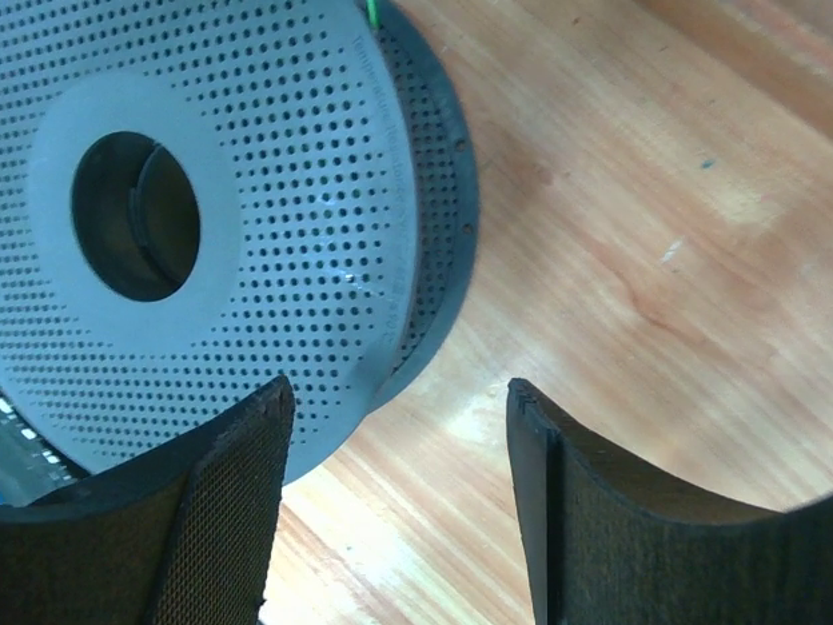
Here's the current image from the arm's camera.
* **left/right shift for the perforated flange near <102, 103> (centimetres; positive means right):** -9.6
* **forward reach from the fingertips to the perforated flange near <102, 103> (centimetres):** 8.5
